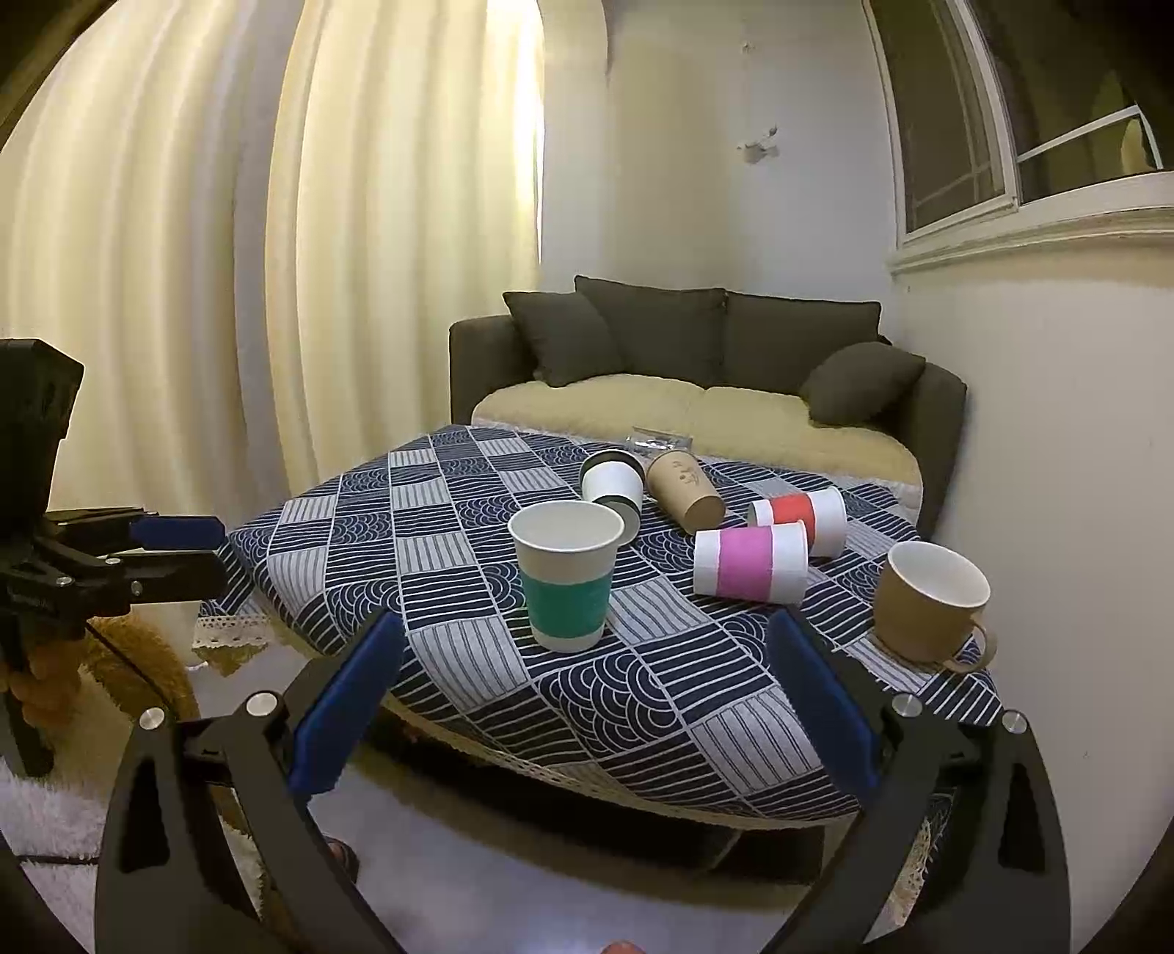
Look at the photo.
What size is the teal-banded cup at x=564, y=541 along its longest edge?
107 mm

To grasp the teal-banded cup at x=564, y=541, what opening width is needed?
61 mm

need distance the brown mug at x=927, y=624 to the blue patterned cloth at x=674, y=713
199 mm

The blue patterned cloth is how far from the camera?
259 mm

